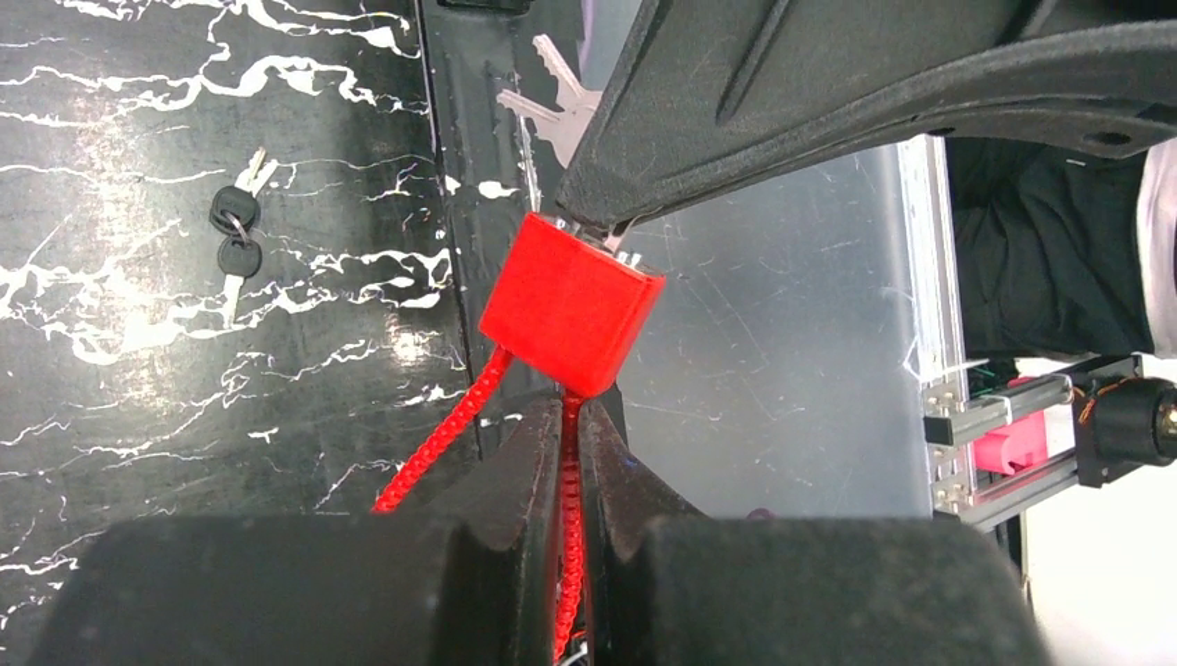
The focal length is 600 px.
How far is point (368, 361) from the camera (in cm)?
39.3
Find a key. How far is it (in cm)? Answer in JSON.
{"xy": [239, 255], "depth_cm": 35.5}
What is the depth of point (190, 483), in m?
0.347
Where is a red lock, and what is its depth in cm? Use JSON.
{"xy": [569, 305], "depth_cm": 12.8}
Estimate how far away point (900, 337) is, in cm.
64.5
